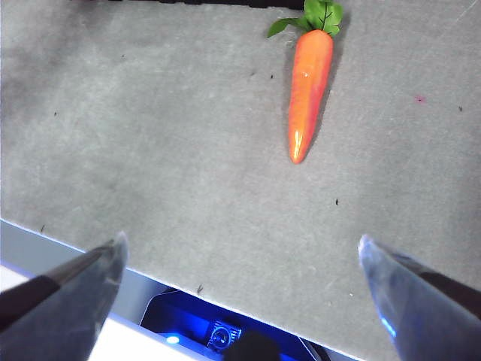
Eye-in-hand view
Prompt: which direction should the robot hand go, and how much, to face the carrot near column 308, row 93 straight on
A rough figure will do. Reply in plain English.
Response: 63 mm right and 30 mm up should do it.

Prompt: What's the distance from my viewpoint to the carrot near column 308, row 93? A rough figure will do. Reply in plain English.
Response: Approximately 340 mm.

